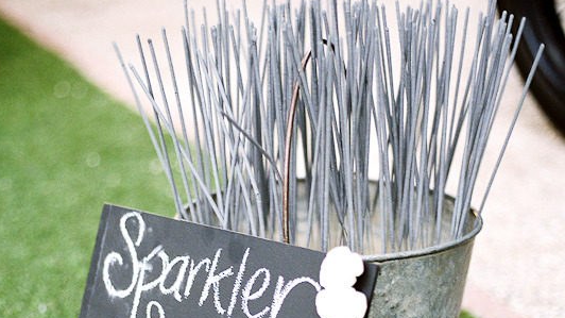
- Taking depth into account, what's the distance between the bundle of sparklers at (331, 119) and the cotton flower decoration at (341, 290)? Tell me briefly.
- Straight line: 7.0 in.
